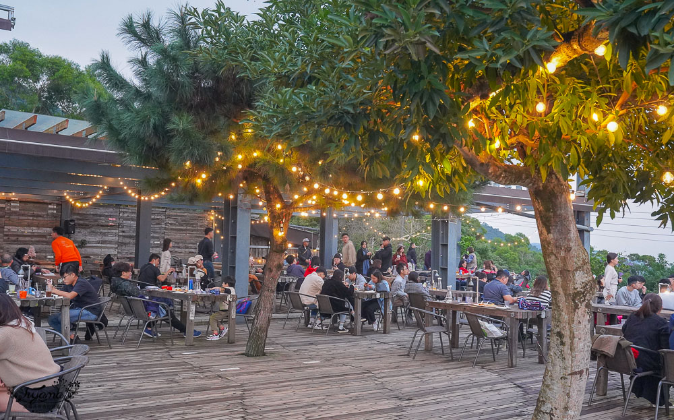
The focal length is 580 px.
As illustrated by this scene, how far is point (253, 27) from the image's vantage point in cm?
543

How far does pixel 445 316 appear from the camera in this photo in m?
10.0

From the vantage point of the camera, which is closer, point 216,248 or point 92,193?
point 92,193

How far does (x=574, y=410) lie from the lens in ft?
12.3

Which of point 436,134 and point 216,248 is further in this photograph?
point 216,248

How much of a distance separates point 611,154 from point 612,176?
0.54 feet

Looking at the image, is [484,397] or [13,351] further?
[484,397]

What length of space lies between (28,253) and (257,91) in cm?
1136

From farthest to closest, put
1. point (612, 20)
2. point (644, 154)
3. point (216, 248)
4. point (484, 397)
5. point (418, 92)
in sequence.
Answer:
1. point (216, 248)
2. point (484, 397)
3. point (644, 154)
4. point (418, 92)
5. point (612, 20)

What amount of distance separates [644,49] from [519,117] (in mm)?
758

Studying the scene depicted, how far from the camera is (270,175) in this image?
744 cm

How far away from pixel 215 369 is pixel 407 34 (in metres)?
5.53

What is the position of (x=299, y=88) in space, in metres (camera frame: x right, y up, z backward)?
(-0.24, 0.78, -3.73)

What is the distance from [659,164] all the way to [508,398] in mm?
2908

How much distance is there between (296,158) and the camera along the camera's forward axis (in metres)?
7.45

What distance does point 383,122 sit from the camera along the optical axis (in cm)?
346

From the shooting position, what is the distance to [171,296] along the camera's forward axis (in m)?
8.85

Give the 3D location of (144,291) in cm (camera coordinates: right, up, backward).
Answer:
(-313, -133, -943)

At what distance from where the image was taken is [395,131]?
301cm

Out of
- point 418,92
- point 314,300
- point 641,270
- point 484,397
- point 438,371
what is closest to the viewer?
point 418,92

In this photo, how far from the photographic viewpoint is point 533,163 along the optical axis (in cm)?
383

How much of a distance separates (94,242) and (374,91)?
19863 millimetres

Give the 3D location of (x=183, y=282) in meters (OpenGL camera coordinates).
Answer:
(-3.35, -1.59, -12.68)
